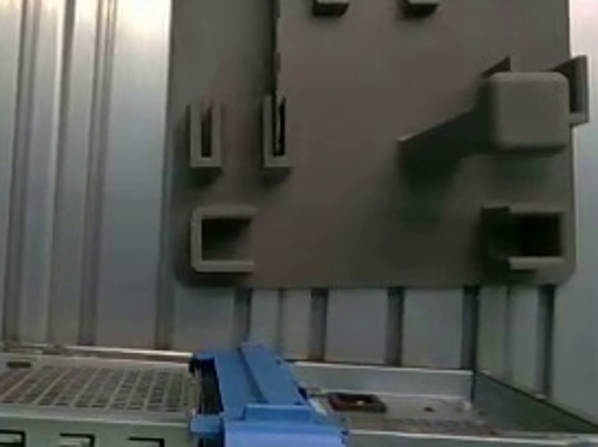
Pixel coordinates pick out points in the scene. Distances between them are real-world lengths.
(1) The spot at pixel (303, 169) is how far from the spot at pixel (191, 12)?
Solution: 0.100 m
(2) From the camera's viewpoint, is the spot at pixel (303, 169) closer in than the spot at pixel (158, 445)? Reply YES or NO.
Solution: NO
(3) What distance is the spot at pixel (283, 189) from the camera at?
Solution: 0.446 m
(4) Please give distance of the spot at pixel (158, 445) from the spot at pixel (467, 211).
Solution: 0.238 m
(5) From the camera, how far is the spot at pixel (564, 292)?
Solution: 0.468 m
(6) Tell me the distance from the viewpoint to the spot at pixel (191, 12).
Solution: 0.444 m
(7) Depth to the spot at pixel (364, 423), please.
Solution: 0.314 m
